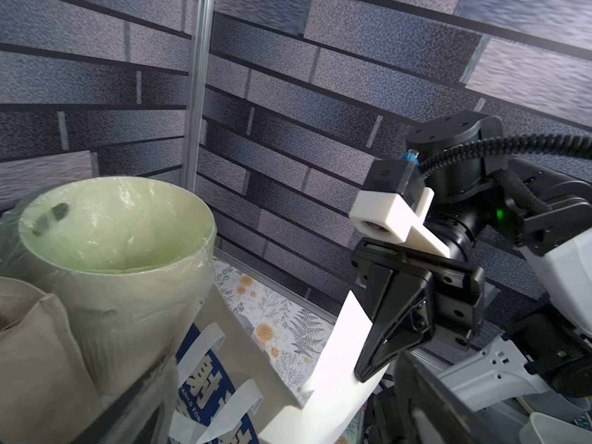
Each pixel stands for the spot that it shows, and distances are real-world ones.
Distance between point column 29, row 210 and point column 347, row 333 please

The distance of point column 29, row 210 from point column 347, row 333 is about 44.3 centimeters.

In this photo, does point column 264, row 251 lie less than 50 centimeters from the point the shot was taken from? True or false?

false

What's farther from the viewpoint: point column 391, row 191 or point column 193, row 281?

Given point column 391, row 191 and point column 193, row 281, the farther one from the lens is point column 193, row 281.

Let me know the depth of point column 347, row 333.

Point column 347, row 333 sits 18.4 centimeters from the camera.

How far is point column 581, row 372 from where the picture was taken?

The range from the camera to point column 581, row 372 is 33.5 centimeters.

